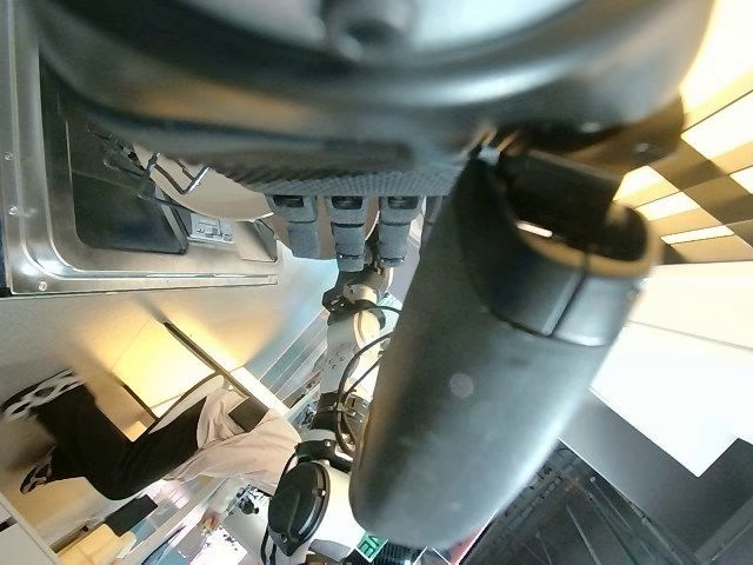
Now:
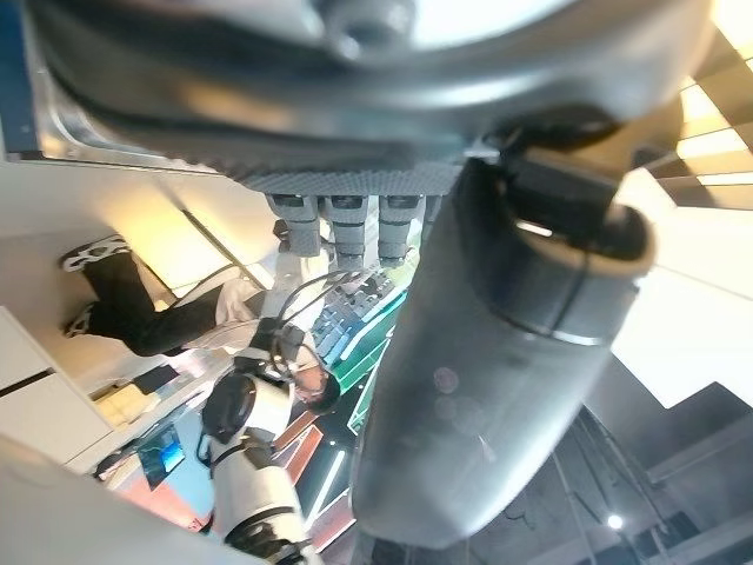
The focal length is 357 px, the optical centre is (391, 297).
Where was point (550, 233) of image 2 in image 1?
on the gripper
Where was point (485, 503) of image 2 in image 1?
on the gripper
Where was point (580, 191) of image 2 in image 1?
on the gripper
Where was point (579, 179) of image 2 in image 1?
on the gripper
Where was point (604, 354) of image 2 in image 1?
on the gripper
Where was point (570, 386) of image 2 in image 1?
on the gripper
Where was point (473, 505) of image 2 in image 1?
on the gripper
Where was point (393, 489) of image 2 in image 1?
on the gripper
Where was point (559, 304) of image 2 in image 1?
on the gripper
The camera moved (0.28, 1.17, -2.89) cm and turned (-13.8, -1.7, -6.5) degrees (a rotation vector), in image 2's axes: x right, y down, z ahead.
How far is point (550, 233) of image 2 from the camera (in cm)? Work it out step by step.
Same point in image 1: it moves with the camera, so can't triangulate
Depth ~ 5.0 cm
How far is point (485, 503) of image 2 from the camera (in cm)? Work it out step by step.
Same point in image 1: it moves with the camera, so can't triangulate
Depth ~ 7.2 cm
